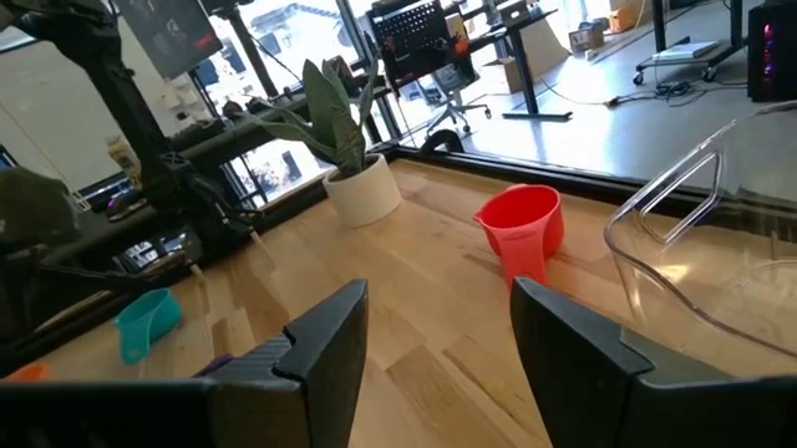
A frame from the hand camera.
In which direction and by how much should the end effector translate sideways to align with the red cup at pixel [516, 230] in centimetres? Tell me briefly.

From here, 8.2 centimeters right.

What forward advance puts the fingertips level with the red cup at pixel [516, 230] in centimetres? Tell me briefly.

I'd say 22.3 centimeters.

